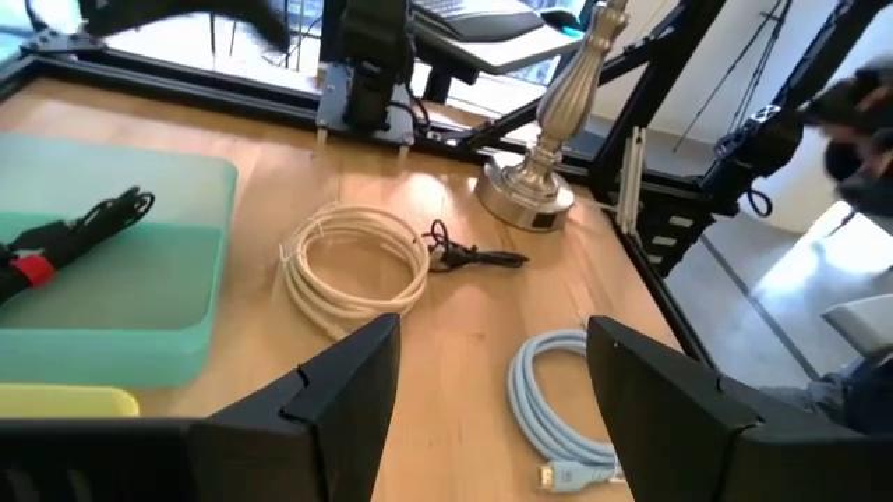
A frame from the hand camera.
| gap fingertips the teal bin at 63,346 | 25.7 cm. |
| left/right shift for the yellow bin at 29,402 | Left by 21.4 cm. |
| the yellow bin at 29,402 offset from the jaw tips along pointing direction | 8.2 cm. |
| the yellow bin at 29,402 vert. offset from the tool axis, wrist cam | Down by 8.5 cm. |
